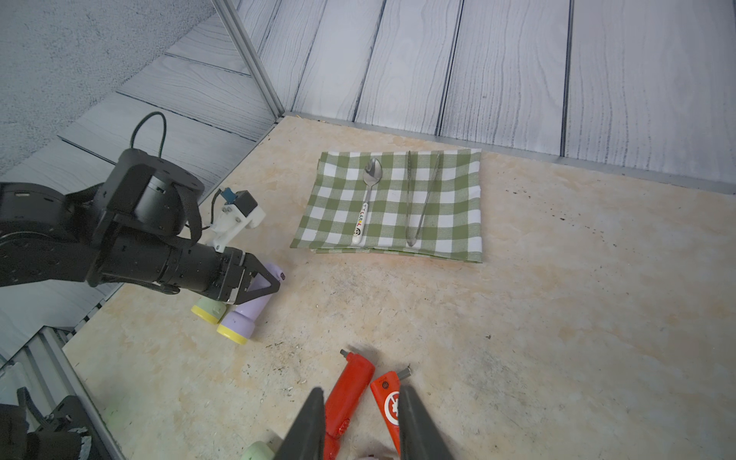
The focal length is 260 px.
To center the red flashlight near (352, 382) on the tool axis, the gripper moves 0.015 meters to the left and 0.193 meters down.
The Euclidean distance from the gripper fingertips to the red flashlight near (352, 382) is 0.244 meters.
